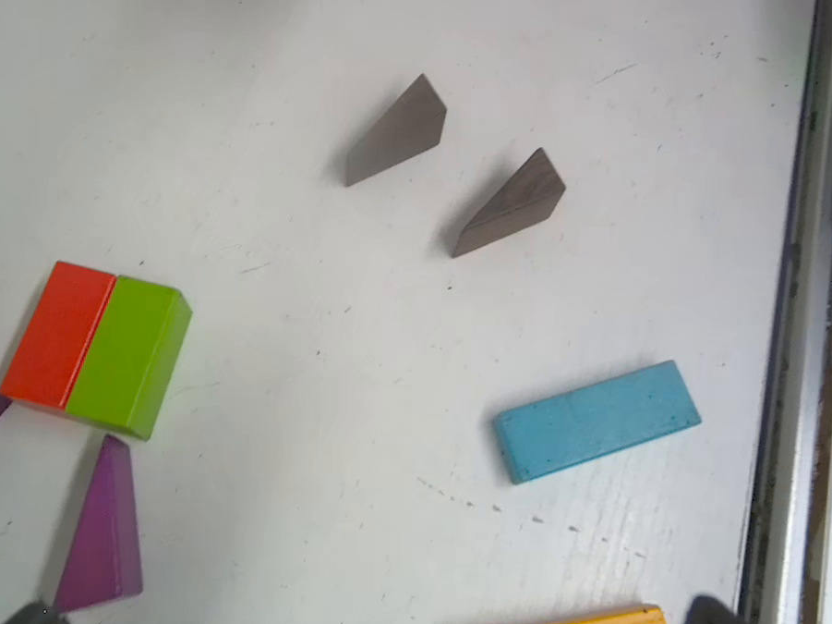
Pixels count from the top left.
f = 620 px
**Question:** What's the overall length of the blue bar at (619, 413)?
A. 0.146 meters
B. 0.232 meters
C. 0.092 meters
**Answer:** C.

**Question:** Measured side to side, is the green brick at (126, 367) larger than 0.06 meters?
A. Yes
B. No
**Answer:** B.

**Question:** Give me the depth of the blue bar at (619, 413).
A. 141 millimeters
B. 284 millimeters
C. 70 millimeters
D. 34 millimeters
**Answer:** B.

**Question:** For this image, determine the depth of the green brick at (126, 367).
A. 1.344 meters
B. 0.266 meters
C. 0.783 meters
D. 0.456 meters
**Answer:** B.

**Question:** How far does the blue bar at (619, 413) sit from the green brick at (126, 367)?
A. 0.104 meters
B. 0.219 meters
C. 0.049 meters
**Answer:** B.

